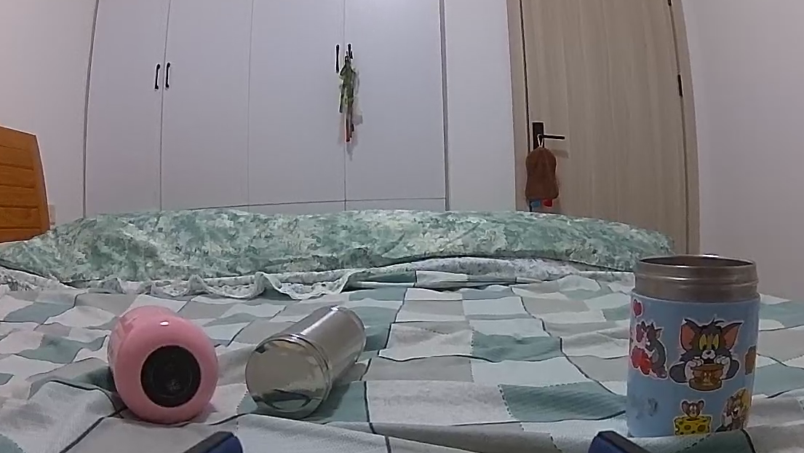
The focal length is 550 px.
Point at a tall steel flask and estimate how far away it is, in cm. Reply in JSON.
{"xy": [292, 373], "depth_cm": 37.8}
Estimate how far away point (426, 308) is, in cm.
84.2
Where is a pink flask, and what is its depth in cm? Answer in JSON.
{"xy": [162, 360], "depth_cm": 35.0}
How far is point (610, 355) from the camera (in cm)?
53.4
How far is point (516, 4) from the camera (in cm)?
216.7
